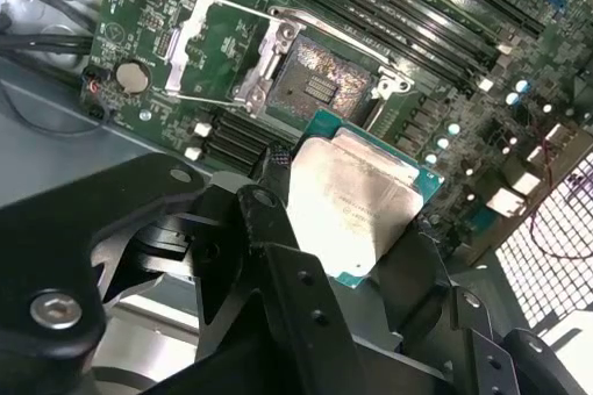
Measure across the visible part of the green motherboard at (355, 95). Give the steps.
True size ≈ 32.8 cm
Edge pixels: (83, 95), (572, 95)
Size in the image = 572 - 83 = 489 px
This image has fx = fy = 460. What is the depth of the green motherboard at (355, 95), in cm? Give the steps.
Depth = focal length × true size / size in the image = 460 × 32.8 / 489 = 30.9 cm
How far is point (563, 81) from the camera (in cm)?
29.9
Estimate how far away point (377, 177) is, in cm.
14.1
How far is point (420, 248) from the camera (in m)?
0.138
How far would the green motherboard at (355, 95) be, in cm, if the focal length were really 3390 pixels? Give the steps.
Depth = focal length × true size / size in the image = 3390 × 32.8 / 489 = 227.4 cm
